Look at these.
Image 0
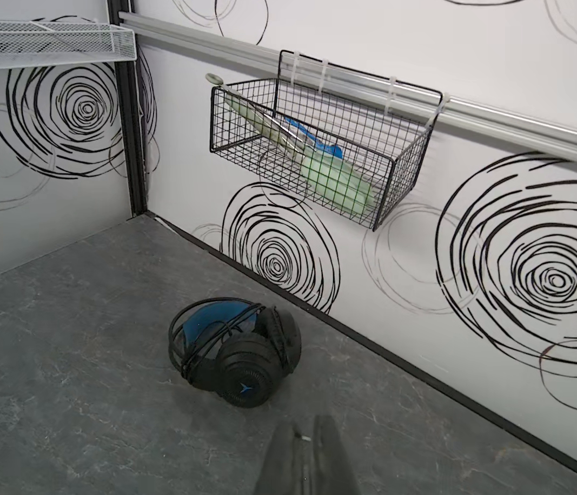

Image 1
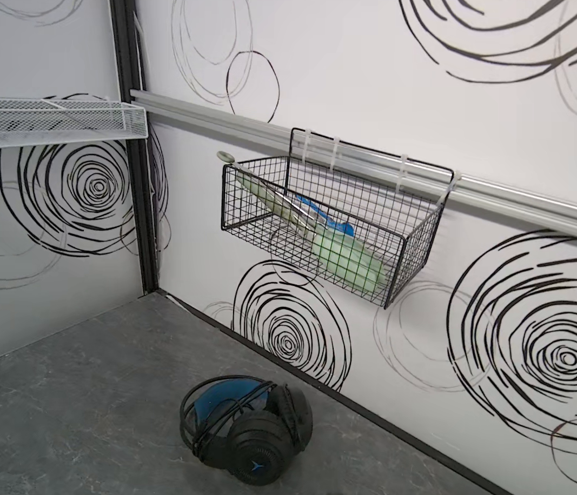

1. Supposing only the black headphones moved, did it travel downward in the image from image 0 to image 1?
Yes.
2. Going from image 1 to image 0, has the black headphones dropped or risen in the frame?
Risen.
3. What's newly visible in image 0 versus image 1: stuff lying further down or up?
Down.
